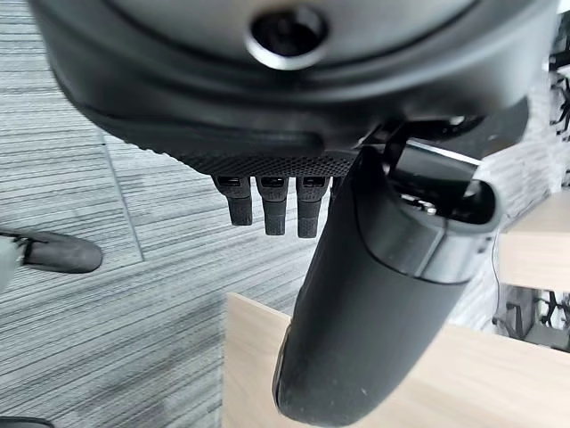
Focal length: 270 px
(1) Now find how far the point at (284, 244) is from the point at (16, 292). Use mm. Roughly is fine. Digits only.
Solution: 541
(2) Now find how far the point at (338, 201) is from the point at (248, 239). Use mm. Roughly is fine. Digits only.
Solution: 650
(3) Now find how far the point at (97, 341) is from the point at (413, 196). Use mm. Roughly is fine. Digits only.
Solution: 652
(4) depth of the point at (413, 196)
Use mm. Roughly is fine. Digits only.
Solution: 62
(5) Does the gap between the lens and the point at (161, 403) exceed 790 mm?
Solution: No
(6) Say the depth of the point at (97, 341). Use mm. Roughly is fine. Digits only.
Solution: 515
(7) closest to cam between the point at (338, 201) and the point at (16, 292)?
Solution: point at (338, 201)
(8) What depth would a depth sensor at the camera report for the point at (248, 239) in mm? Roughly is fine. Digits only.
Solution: 697
